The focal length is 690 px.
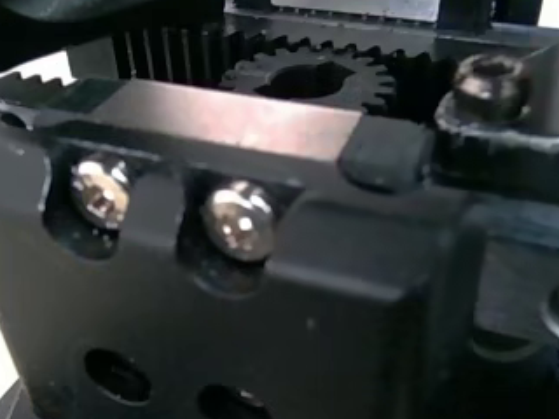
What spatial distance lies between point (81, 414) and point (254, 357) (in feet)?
0.068

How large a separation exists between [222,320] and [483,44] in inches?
1.59

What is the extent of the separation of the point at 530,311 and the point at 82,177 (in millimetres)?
38

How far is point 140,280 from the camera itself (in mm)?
54

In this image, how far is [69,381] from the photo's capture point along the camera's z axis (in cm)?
6.2

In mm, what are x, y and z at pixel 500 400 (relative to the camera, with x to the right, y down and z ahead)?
(24, 21, 73)

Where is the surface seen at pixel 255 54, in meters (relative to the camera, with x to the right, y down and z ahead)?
(-0.003, -0.016, 0.074)

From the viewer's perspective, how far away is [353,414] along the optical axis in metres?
0.054

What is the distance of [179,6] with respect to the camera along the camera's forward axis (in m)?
0.073

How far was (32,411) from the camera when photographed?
6.6 centimetres

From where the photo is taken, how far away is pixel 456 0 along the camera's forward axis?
0.071 metres

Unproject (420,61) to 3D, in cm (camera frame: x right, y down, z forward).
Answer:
(1.4, -1.5, 7.1)

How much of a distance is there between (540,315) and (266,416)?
24 mm

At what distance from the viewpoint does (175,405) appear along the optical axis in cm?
5.9

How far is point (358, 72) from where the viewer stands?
0.233 ft

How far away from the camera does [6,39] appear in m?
0.066

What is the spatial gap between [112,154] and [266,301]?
17 mm
